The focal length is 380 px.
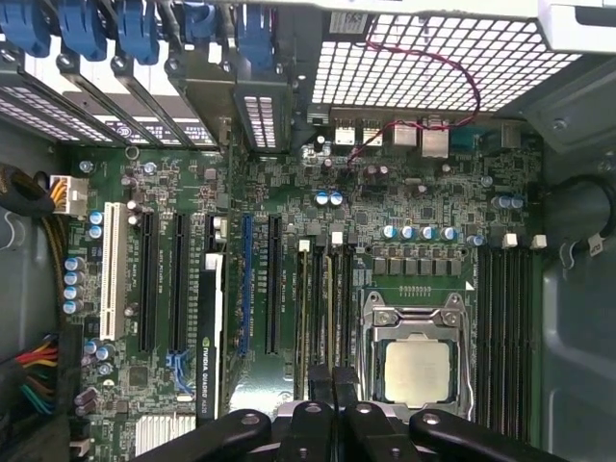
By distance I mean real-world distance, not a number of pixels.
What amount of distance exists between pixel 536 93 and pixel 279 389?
230 millimetres

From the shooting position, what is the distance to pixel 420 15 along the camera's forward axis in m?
0.112

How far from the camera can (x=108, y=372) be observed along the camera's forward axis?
0.804ft

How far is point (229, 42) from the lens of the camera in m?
0.144

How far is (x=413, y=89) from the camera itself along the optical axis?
19.7cm

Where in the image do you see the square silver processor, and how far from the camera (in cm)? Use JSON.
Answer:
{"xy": [418, 373], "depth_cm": 25.0}

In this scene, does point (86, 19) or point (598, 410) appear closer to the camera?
point (86, 19)

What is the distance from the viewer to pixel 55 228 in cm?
23.7

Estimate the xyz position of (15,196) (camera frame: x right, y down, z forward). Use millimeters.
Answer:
(-146, -20, 189)

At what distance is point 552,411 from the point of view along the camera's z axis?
254 millimetres

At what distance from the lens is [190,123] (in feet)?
0.672

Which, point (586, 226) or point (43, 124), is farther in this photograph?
point (586, 226)

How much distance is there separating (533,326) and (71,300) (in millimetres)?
309

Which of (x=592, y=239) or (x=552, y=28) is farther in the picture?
(x=592, y=239)

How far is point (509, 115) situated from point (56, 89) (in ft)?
0.792

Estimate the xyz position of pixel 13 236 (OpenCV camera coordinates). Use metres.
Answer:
(-0.160, 0.000, 0.206)

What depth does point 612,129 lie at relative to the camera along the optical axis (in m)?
0.178

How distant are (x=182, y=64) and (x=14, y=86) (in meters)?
0.074
